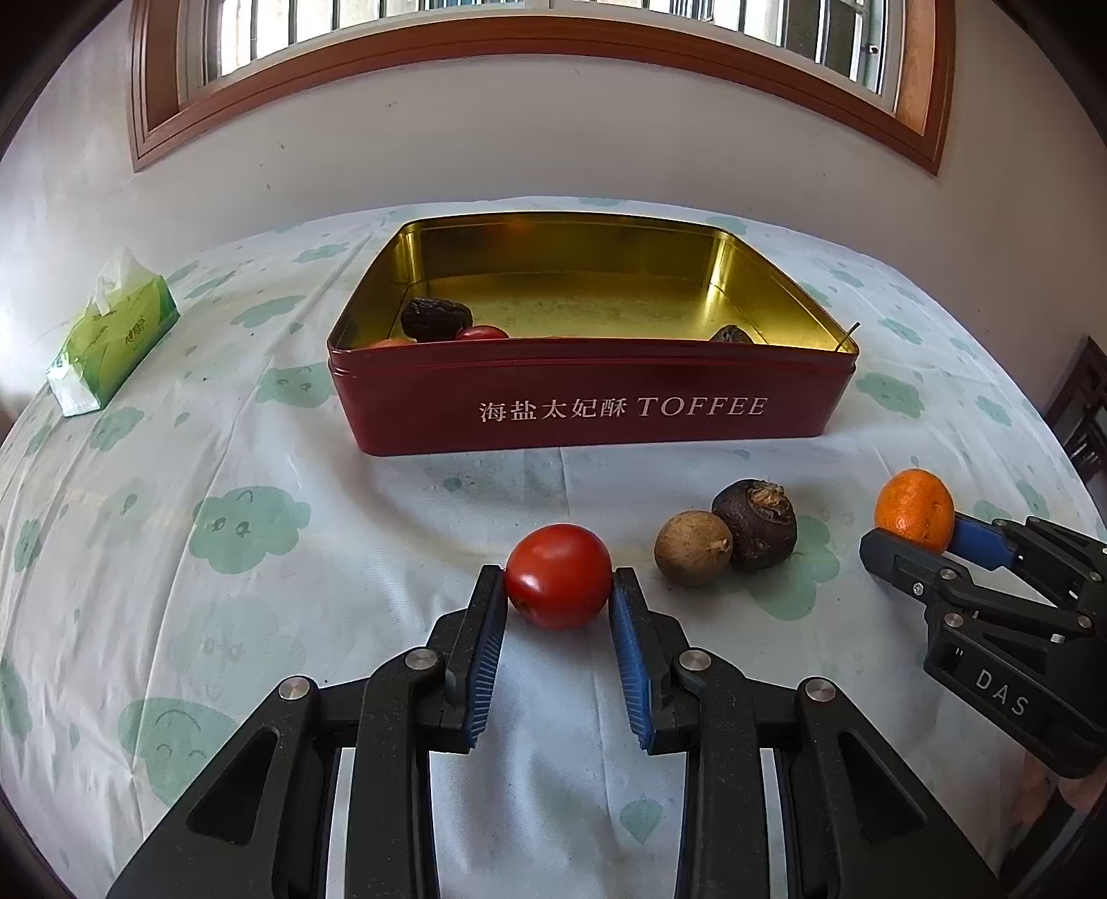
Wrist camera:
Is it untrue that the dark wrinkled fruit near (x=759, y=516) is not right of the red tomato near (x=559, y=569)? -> yes
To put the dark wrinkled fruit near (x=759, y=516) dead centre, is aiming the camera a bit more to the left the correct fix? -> no
